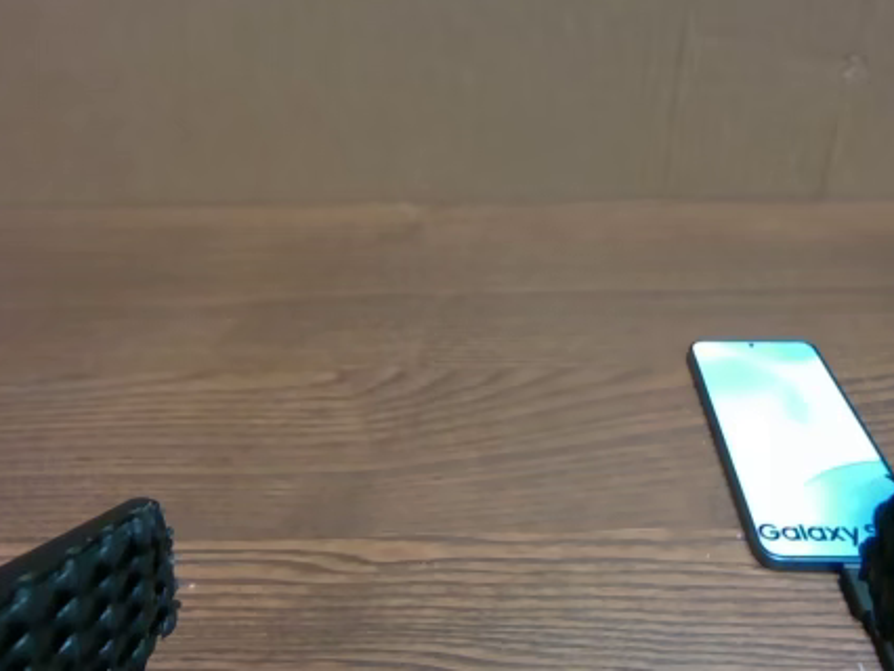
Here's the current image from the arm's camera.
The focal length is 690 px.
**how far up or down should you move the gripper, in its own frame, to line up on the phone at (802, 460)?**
down 0.143 m

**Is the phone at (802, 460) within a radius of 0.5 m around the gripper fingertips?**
yes

